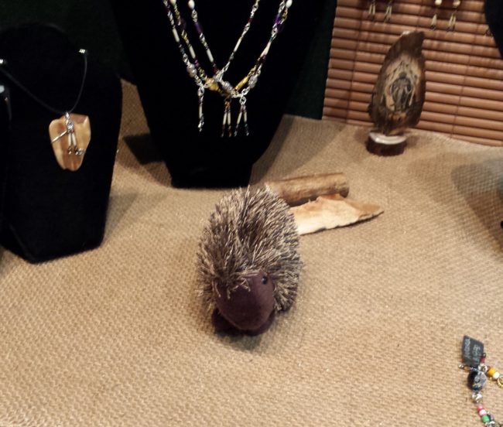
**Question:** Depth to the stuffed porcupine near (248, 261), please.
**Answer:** 76.1 centimeters

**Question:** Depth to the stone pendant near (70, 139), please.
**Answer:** 84.9 centimeters

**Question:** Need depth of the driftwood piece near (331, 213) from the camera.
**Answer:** 94.3 centimeters

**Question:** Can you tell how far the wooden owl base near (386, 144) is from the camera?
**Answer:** 105.6 centimeters

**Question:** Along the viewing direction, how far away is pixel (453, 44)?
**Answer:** 105.5 centimeters

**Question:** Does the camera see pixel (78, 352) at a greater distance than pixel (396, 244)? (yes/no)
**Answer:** no

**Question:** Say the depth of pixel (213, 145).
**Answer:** 95.8 centimeters

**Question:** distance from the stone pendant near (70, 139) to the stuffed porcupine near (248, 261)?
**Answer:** 22.6 centimeters

